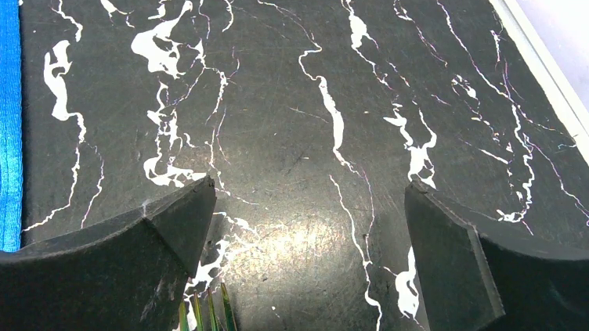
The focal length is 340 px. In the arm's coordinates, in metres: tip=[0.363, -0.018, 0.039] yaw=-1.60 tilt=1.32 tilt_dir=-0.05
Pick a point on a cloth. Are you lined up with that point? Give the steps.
Cloth: at (7, 107)
Where the gripper would land if it went straight down: (302, 204)
Error right in the picture ≈ -0.151 m
Error up in the picture ≈ 0.044 m
Picture right, in the arm's axes = (cos(yaw), sin(yaw)) = (cos(-1.60), sin(-1.60)) = (-0.029, -1.000)
Picture up, in the arm's axes = (-sin(yaw), cos(yaw)) = (1.000, -0.029)
Move = error right · picture right + error up · picture up = -0.151 · (-0.029, -1.000) + 0.044 · (1.000, -0.029) = (0.048, 0.150) m
Target = tip + move = (0.363, -0.018) + (0.048, 0.150) = (0.411, 0.132) m
Distance to move = √(0.048² + 0.150²) = 0.157 m
Lined up (within 0.02 m)? 0.157 ≥ 0.02, so no
